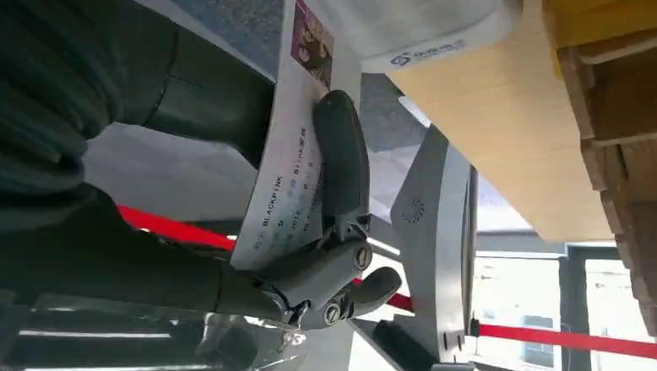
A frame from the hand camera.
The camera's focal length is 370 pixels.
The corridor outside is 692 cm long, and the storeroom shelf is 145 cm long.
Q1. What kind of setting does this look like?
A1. It looks like an indoor room with bright windows and a light wood-coloured surface.

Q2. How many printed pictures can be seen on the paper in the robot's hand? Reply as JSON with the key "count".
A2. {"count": 1}

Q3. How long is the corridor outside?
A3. The corridor outside is 692 cm long.

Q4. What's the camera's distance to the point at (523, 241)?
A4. 3.080 m.

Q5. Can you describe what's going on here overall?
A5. A black robotic hand is holding a white sheet with printed text and a small picture on it. Around it are a white plastic item with a logo, a light wood-coloured surface and a long red band. Bright windows can be seen in the background.

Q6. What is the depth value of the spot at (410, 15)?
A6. 0.146 m.

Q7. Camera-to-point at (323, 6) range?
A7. 0.146 m.

